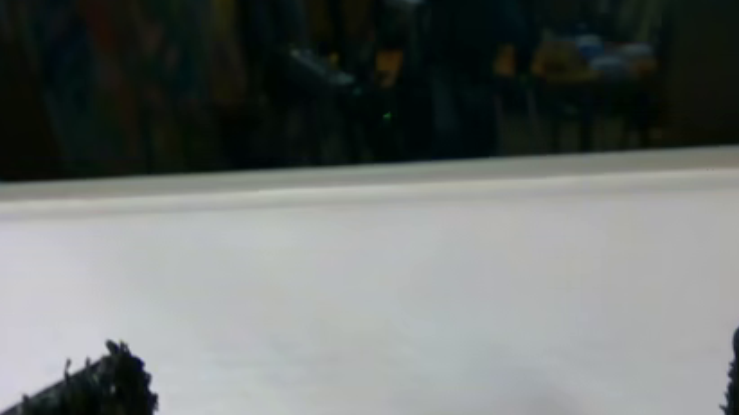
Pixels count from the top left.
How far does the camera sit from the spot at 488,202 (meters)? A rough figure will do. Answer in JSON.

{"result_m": 0.62}

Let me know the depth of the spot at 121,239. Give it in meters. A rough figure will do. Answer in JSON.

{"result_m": 0.70}

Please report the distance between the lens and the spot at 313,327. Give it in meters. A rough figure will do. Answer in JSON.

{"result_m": 0.72}

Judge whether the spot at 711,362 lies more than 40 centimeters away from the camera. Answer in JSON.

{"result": true}

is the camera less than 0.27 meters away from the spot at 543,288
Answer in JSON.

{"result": false}

